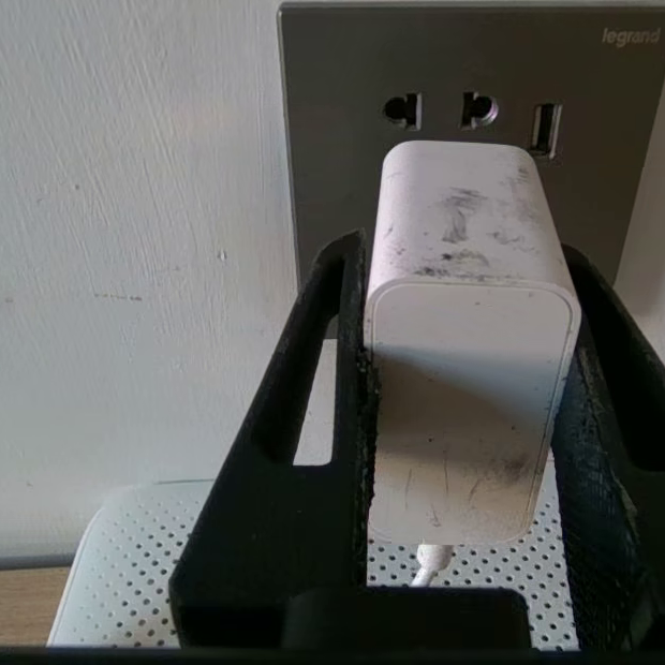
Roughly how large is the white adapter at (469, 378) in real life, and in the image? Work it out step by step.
Physical span ≈ 7.0 cm
Edge pixels: (460, 543), (482, 143)
Apparent span = √((482 − 460)² + (543 − 143)²) = 401 px
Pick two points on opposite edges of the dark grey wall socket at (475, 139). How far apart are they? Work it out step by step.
Physical span ≈ 8.6 cm
Edge pixels: (289, 141), (648, 138)
Apparent span = √((648 − 289)² + (141 − 138)²) = 359 px
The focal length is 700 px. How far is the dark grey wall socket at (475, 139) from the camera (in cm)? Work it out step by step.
Depth = focal length × physical span / apparent span = 700 × 8.6 / 359 = 16.8 cm
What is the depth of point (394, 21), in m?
0.151
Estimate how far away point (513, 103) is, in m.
0.161
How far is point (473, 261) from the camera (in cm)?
9.6
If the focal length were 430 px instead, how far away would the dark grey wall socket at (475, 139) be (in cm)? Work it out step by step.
Depth = focal length × physical span / apparent span = 430 × 8.6 / 359 = 10.3 cm
